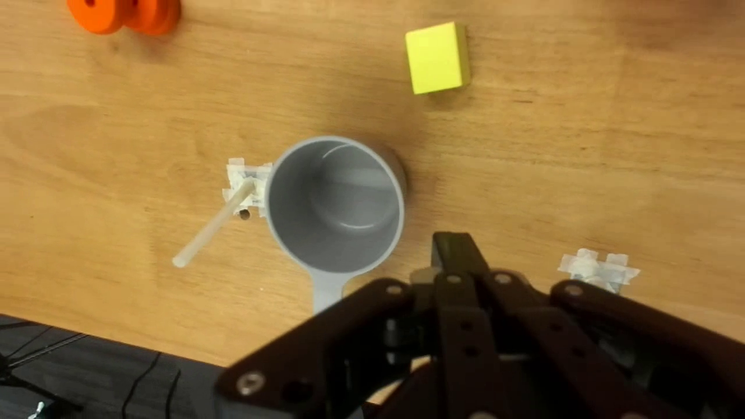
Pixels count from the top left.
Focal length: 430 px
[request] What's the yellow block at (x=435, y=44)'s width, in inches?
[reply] 1.3
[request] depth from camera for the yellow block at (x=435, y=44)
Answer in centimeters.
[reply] 23.7
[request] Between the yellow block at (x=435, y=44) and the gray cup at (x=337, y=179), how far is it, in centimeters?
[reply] 11.4
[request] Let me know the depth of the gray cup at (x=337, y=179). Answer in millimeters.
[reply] 305
